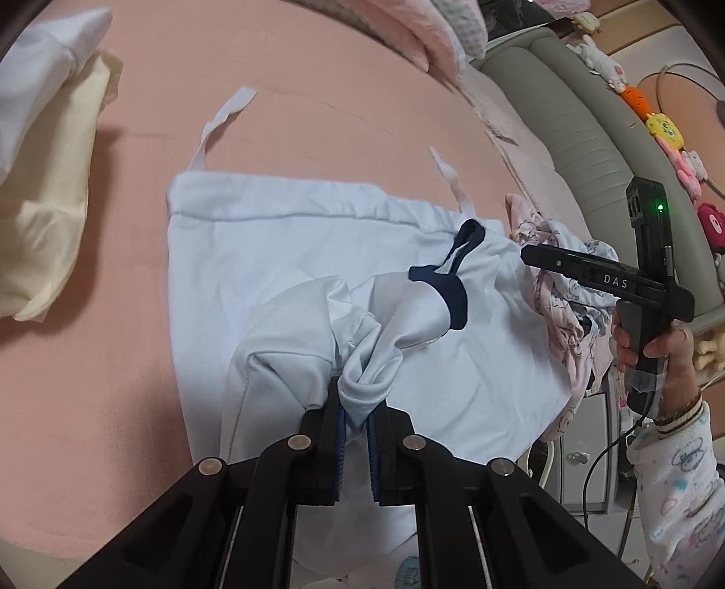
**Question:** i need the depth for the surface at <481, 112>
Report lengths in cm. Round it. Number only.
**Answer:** 66

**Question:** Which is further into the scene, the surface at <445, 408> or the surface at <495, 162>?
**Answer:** surface at <495, 162>

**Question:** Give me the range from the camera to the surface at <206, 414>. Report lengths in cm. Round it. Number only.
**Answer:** 10

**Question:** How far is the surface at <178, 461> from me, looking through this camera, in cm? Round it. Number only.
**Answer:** 10

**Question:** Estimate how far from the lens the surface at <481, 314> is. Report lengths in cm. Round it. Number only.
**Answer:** 23

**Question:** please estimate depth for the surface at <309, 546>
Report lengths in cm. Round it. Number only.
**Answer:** 10

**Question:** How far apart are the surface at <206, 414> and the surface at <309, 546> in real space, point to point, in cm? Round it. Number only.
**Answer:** 8

